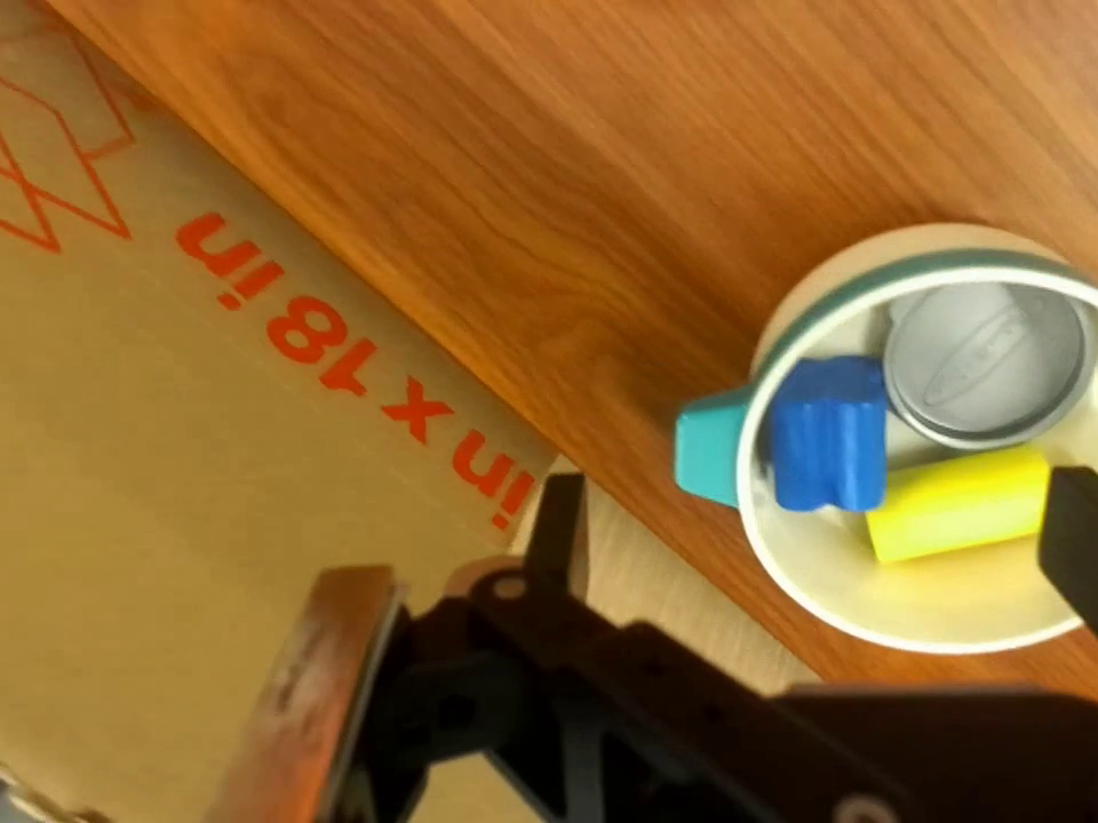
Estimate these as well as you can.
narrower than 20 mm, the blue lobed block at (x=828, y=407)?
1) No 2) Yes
1) No
